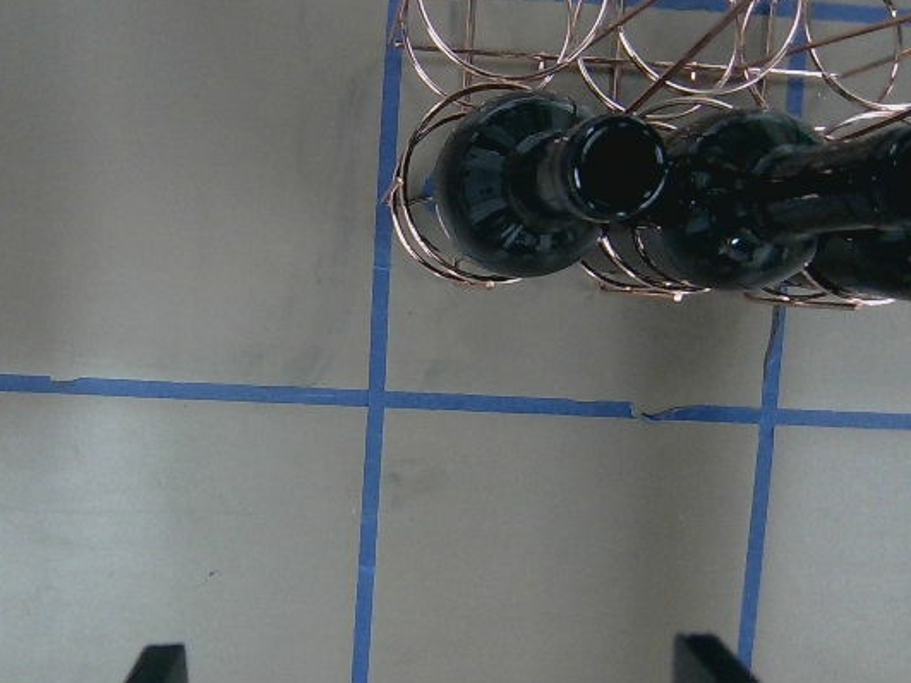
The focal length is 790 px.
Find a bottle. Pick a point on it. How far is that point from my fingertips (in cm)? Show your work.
Where the fingertips would meet: pixel (425, 655), depth ≈ 16.0 cm
Bottle: pixel (536, 172), depth ≈ 24.9 cm
Ahead = object depth - fingertip depth = 24.9 - 16.0 = 8.9 cm
Right of the fingertips ≈ 4.1 cm
Down from the fingertips ≈ -11.8 cm
Straight-line distance = sqrt(ahead^2 + right^2 + down^2) = sqrt(8.9^2 + 4.1^2 + (-11.8)^2) = 15.3 cm
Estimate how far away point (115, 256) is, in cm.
45.5
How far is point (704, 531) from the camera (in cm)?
48.2
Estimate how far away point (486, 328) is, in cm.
46.6
